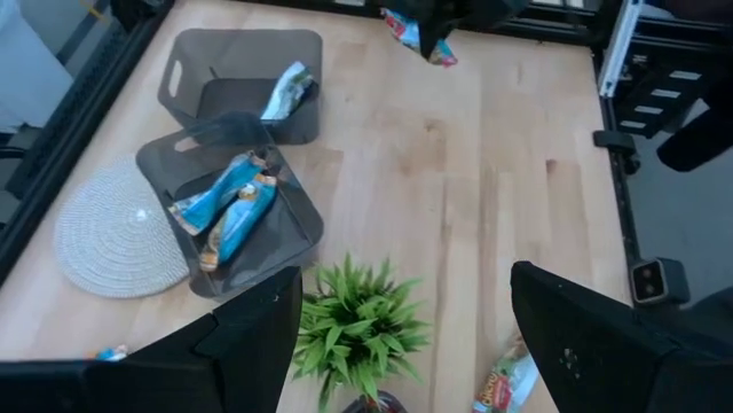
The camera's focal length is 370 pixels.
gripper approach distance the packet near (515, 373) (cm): 20
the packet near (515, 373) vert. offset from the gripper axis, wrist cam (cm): down 23
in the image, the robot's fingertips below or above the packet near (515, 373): above
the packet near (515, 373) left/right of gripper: right
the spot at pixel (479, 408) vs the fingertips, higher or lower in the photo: lower
